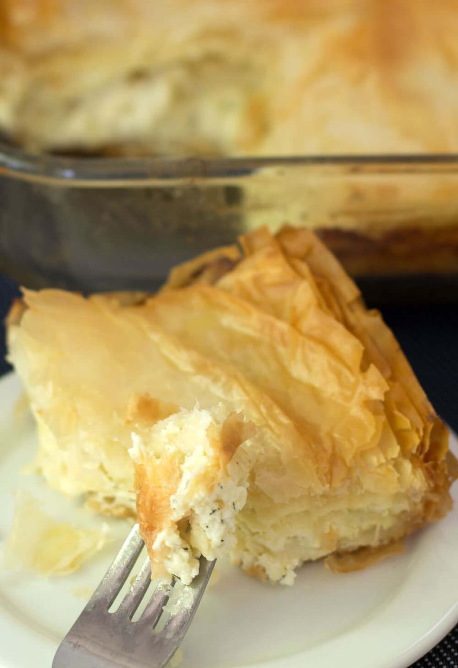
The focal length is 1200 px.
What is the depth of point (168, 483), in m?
0.291
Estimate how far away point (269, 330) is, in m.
0.350
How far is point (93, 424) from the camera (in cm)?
32.7
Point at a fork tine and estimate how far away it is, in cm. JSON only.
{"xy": [119, 569], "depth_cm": 30.6}
